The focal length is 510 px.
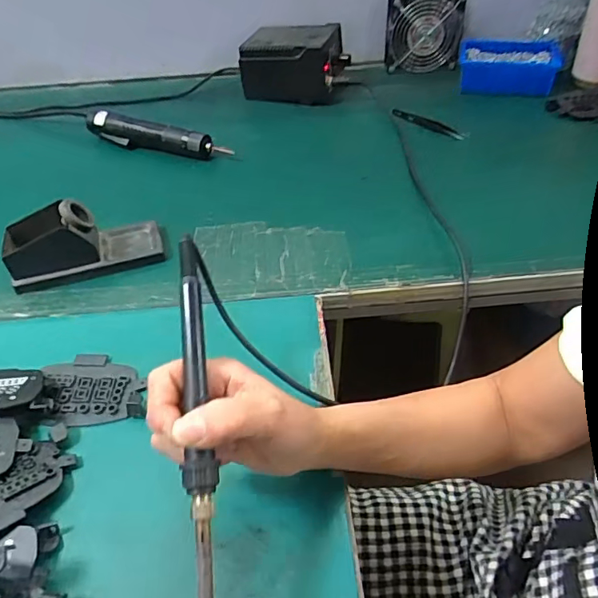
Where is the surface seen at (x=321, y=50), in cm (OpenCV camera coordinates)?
(3.5, -37.7, 77.6)

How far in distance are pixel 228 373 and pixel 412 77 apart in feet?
2.452

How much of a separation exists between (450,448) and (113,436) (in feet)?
0.845

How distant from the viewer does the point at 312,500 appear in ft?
1.159

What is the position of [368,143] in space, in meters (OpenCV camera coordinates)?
(0.099, -0.219, 0.720)

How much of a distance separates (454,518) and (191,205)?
49.2 cm

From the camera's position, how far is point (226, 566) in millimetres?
328

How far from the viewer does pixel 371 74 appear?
34.48 inches

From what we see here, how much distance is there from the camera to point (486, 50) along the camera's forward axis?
32.40 inches

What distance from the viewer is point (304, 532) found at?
1.109 feet

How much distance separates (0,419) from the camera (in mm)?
390

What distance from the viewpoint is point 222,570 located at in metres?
0.326

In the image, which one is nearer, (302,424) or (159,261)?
(302,424)

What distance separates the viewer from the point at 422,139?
2.354 feet

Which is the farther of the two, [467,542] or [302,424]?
[467,542]

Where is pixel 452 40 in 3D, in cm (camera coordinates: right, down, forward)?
(25.6, -43.0, 85.0)

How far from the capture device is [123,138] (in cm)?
74.0

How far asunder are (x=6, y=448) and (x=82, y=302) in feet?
0.573

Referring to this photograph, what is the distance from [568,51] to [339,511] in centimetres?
82.1

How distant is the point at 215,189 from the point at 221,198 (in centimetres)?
2.3

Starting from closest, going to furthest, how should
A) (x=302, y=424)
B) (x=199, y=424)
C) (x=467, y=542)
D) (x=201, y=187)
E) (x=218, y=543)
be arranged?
1. (x=199, y=424)
2. (x=302, y=424)
3. (x=218, y=543)
4. (x=467, y=542)
5. (x=201, y=187)

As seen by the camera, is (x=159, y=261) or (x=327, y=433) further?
(x=159, y=261)

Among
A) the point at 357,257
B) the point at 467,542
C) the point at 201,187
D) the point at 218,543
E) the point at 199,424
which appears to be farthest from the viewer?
the point at 201,187
